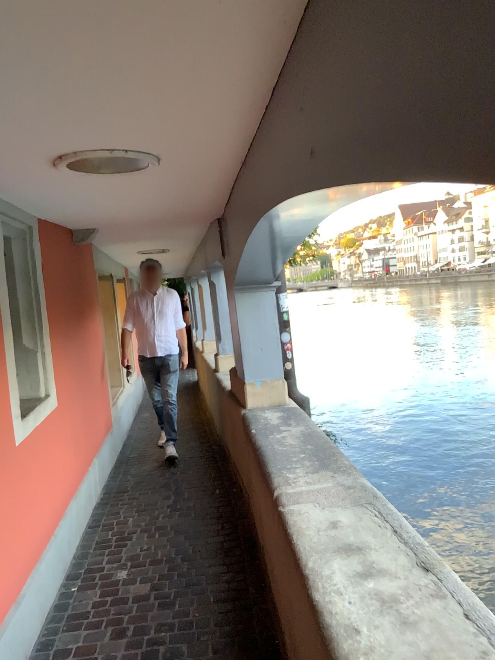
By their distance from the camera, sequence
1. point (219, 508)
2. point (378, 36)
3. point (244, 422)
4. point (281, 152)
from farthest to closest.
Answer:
point (219, 508), point (244, 422), point (281, 152), point (378, 36)

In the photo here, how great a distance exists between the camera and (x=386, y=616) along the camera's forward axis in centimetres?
137

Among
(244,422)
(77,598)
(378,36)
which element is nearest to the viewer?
(378,36)

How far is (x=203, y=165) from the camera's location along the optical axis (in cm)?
215

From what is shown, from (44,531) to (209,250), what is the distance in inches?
94.3

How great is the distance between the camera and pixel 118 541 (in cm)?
342

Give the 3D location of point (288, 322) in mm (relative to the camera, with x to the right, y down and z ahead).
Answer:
(321, -4, 4164)

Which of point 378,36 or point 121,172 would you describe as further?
point 121,172

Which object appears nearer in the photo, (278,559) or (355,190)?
(355,190)

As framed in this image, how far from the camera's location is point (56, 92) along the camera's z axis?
1314 millimetres

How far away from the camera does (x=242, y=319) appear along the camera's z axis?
3881 millimetres

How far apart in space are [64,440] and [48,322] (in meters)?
0.74

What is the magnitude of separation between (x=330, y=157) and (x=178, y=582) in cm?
257

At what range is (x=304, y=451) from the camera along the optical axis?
279cm

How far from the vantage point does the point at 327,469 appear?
2.48m

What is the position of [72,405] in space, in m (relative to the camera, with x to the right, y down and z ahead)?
(-1.16, 0.54, 3.65)

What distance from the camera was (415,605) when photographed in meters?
1.40

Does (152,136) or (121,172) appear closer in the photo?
(152,136)

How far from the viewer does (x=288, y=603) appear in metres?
1.91

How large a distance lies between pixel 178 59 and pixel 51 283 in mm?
2593

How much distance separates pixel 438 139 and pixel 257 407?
10.9ft

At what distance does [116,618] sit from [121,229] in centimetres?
264

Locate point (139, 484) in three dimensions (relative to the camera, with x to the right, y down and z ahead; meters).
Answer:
(-0.86, 1.30, 4.43)
